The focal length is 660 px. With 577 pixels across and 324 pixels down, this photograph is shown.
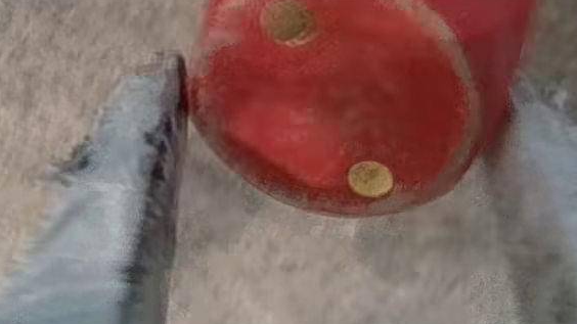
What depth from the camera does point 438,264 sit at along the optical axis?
0.602ft

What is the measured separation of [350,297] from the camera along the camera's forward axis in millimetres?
200

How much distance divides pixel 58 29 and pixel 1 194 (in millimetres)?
71

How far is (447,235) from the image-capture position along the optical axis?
177 mm

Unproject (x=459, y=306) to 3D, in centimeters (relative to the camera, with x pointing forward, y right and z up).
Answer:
(19.1, 4.8, -4.1)

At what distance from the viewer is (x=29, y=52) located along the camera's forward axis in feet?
0.57

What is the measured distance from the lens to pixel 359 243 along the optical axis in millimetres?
186

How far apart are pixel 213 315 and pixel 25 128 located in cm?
8.5

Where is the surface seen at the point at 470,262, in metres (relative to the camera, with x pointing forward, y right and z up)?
(0.180, 0.049, -0.027)

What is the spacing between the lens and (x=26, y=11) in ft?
0.54

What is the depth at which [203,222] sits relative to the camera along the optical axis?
19.6 centimetres

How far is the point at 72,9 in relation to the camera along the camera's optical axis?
0.529 ft

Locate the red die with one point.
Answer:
(356, 45)
